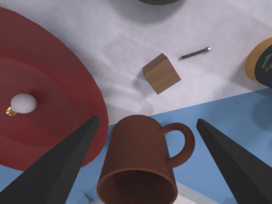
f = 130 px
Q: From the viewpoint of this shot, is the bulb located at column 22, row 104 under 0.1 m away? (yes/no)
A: No
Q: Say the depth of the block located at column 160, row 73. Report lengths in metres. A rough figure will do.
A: 0.13 m
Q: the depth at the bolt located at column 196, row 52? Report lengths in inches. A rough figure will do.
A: 6 in
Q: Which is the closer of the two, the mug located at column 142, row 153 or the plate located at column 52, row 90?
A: The mug
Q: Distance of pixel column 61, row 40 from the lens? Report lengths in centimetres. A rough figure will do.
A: 15 cm
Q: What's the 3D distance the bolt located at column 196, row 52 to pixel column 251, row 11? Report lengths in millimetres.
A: 61 mm
